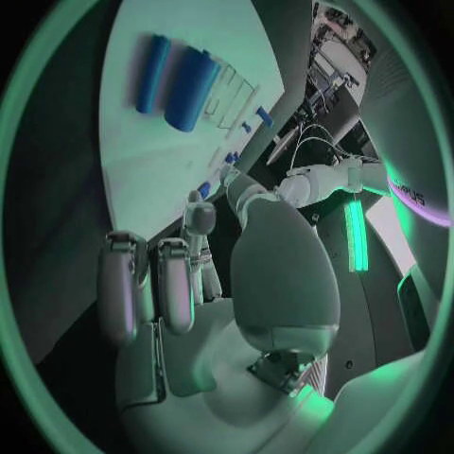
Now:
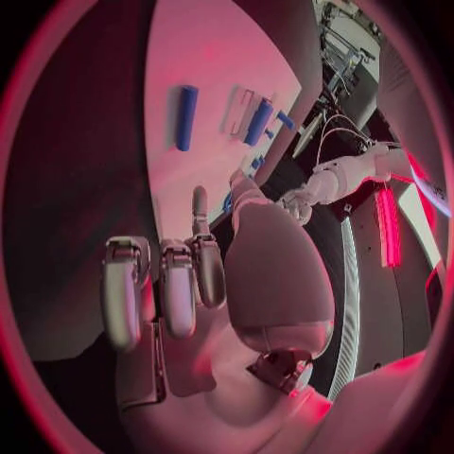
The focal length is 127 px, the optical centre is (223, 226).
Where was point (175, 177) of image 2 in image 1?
[133, 150]
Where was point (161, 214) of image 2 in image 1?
[114, 197]
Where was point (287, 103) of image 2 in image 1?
[268, 101]
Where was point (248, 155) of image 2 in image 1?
[222, 146]
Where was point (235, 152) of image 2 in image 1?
[208, 139]
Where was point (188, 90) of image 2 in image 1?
[160, 34]
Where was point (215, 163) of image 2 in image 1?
[184, 145]
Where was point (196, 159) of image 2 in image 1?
[161, 133]
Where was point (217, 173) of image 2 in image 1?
[185, 159]
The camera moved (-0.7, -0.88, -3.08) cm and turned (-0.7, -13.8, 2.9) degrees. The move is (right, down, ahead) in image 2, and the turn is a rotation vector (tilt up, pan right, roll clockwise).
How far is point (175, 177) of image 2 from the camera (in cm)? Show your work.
In image 1: (133, 150)
Lens distortion: too large to triangulate
Estimated depth ≈ 15.2 cm
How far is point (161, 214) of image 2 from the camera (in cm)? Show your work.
In image 1: (114, 197)
Lens distortion: too large to triangulate
Estimated depth ≈ 17.6 cm
